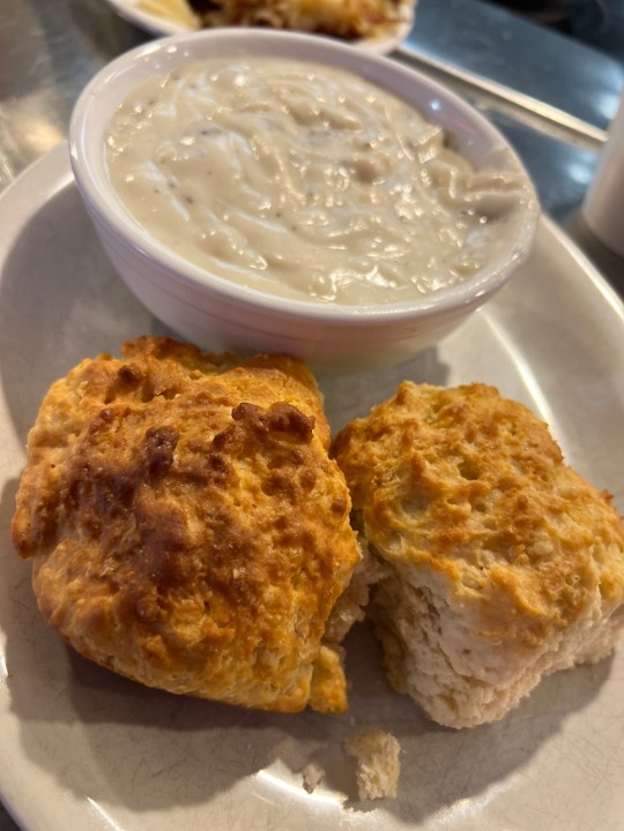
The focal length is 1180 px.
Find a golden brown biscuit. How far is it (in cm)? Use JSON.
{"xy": [190, 524], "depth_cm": 25.0}
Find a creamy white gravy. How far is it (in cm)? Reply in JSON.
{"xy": [305, 182], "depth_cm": 32.3}
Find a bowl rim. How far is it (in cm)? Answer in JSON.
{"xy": [235, 290], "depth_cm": 28.3}
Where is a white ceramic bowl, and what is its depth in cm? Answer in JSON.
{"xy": [246, 306], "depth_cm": 28.4}
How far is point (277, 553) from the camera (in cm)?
25.3
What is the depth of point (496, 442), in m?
0.28
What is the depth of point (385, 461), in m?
0.28
